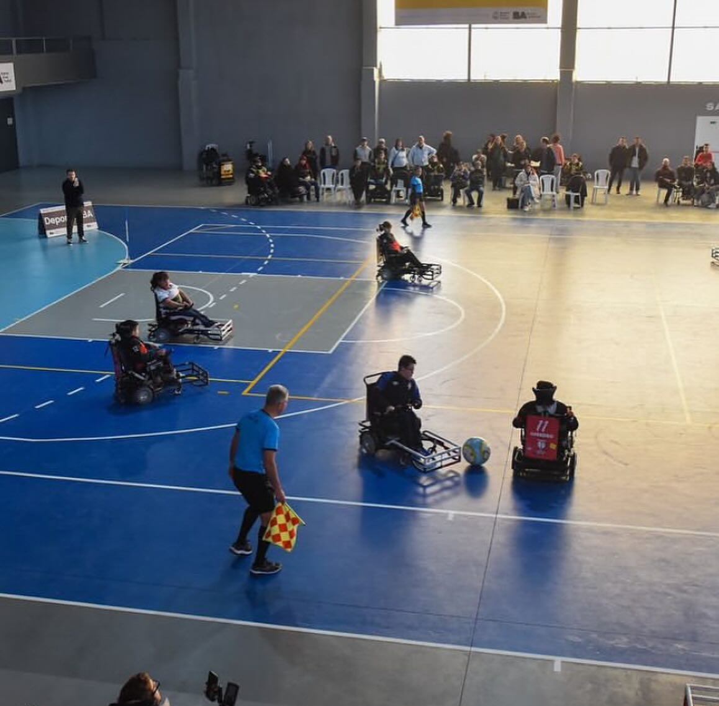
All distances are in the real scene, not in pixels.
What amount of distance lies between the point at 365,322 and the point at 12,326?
6544mm

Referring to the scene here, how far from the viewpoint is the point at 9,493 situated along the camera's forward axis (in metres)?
12.2

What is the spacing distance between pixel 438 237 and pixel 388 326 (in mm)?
8319

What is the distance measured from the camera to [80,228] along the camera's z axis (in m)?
26.2

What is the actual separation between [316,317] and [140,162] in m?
23.5

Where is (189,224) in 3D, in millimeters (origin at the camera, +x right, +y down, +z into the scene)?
(-4667, -3511, 28281)

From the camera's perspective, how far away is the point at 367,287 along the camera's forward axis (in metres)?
21.4

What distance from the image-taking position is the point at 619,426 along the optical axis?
14055 mm

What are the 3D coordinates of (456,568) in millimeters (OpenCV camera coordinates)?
(970, 2167, 10375)

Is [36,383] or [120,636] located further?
[36,383]

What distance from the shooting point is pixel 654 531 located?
1108cm

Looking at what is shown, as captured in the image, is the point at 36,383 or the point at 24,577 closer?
the point at 24,577

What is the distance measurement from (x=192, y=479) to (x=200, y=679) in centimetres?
410

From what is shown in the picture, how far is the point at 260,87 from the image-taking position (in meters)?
38.8

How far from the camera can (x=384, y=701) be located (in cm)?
828

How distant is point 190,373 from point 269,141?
24813 millimetres

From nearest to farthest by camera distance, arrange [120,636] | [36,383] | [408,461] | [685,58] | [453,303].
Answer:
[120,636], [408,461], [36,383], [453,303], [685,58]

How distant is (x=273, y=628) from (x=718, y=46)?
31232 mm

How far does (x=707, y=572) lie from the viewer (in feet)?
33.5

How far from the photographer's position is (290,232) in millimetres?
27188

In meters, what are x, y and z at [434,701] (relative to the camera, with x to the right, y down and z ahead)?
(0.60, 2.80, 8.28)

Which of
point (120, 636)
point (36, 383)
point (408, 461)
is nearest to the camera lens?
point (120, 636)

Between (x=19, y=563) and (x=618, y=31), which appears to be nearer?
(x=19, y=563)
